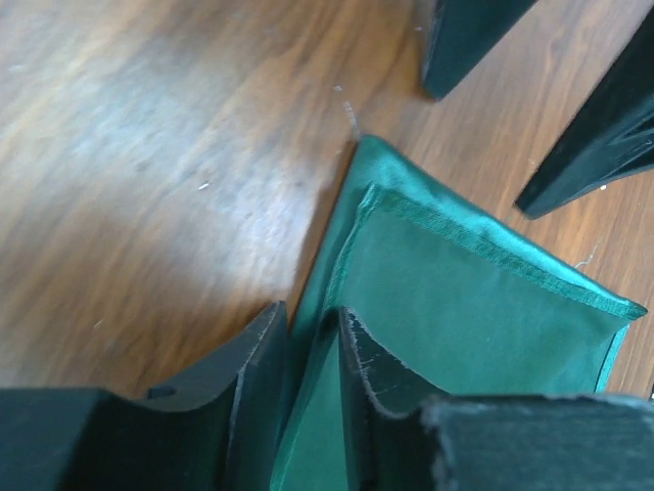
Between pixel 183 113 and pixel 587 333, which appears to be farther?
pixel 587 333

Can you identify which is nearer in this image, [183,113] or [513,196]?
[183,113]

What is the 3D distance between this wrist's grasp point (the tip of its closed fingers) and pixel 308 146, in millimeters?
64

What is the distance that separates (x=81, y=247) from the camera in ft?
0.392

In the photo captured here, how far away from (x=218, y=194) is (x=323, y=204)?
1.64 inches

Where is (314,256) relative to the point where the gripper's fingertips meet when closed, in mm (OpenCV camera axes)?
(0, -21, 11)

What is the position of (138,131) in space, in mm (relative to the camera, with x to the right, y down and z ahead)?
(-61, -37, 124)

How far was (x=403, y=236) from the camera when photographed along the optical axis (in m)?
0.176

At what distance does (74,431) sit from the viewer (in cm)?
3.1

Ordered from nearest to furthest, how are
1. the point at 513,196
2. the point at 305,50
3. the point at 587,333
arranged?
the point at 305,50 → the point at 513,196 → the point at 587,333

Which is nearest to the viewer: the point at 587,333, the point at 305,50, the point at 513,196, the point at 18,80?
the point at 18,80

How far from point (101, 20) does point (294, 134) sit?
0.224ft

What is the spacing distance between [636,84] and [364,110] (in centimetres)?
9.5

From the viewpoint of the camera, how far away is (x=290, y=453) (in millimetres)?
157

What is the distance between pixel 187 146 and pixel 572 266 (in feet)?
0.779

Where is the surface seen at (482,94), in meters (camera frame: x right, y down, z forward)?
(0.075, -0.077, 0.199)

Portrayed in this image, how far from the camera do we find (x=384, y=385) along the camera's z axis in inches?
3.05

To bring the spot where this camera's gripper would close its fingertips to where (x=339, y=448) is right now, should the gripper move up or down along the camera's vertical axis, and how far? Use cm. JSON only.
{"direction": "down", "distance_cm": 6.1}

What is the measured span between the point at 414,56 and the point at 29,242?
0.530ft

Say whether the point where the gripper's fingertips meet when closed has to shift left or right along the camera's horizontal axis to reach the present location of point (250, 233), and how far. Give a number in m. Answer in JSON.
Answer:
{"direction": "left", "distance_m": 0.022}

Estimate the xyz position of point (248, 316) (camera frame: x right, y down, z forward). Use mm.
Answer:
(-31, 25, 147)

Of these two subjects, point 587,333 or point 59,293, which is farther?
point 587,333

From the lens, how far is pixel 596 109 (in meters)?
0.103

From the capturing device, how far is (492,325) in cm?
21.3

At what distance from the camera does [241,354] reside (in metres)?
0.095

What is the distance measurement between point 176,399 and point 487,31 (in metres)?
0.172

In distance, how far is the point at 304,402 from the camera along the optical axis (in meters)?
0.159
